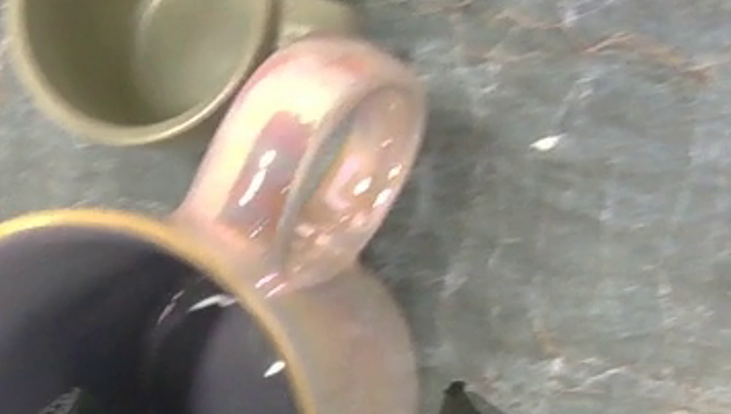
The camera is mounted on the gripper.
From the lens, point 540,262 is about 0.242 m away.
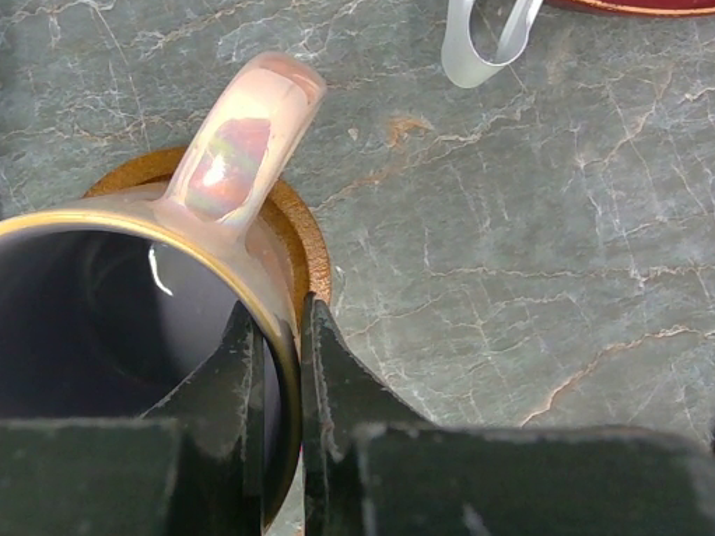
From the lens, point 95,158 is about 0.232 m away.
